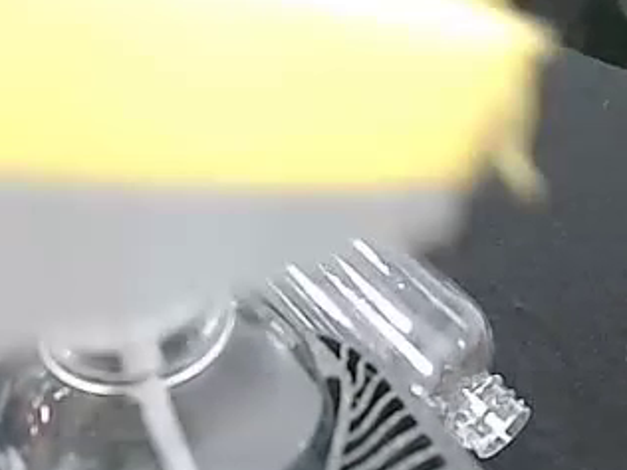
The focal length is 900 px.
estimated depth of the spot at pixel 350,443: 107 mm
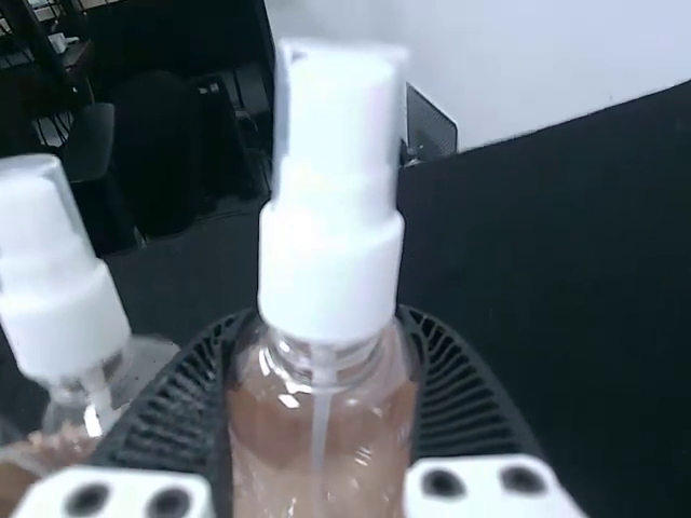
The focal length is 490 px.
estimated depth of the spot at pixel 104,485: 77 mm
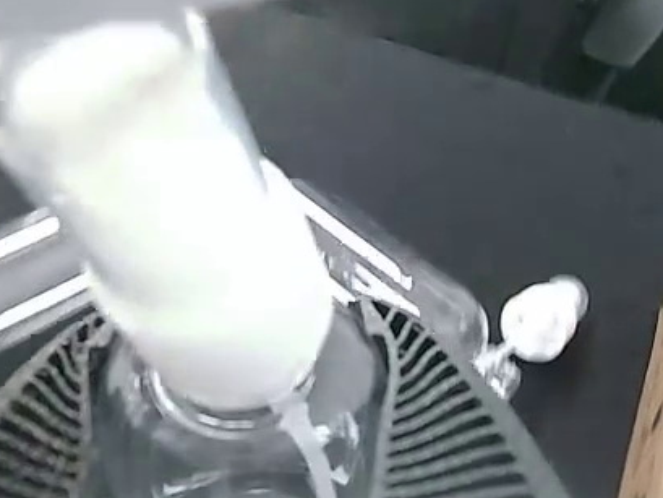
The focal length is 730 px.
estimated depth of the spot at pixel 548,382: 266 mm
